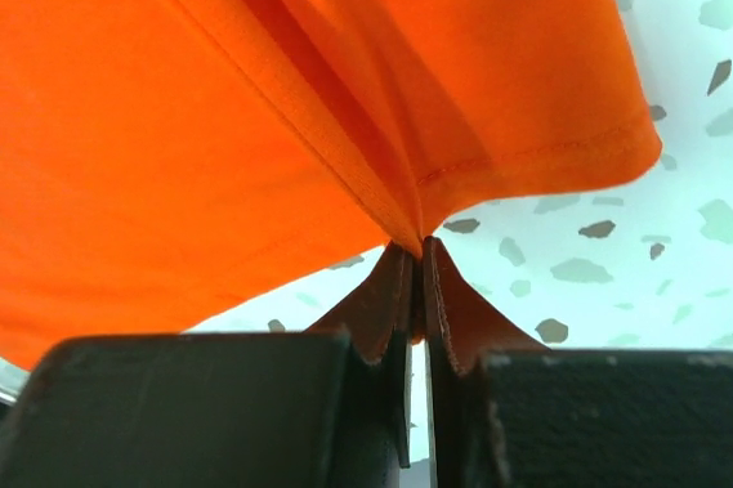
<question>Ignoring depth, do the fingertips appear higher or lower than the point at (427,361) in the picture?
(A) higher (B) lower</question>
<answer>(A)</answer>
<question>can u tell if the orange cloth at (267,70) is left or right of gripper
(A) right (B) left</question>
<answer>(B)</answer>
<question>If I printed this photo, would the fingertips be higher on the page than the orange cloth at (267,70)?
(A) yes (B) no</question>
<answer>(B)</answer>
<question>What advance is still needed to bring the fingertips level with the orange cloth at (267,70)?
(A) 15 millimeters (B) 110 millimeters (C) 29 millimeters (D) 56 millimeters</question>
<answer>(C)</answer>
